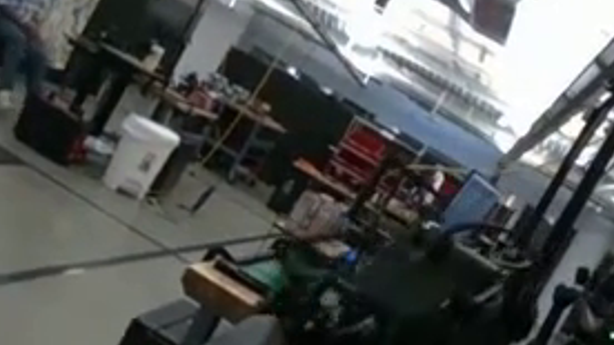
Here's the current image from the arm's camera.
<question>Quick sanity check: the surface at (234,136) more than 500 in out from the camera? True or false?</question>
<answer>false</answer>
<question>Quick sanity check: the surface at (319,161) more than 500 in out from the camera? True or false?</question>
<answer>false</answer>
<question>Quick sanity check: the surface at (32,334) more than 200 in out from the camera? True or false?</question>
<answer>false</answer>
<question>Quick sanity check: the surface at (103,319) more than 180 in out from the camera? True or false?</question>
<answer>false</answer>
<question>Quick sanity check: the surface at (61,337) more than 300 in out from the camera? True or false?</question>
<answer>false</answer>
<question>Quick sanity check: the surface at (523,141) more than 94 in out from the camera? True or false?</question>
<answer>true</answer>
